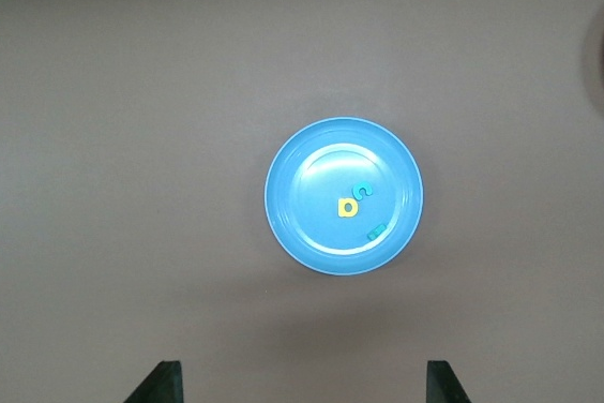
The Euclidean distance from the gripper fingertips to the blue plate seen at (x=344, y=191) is 38 centimetres.
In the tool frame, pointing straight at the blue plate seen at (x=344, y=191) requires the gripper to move up.
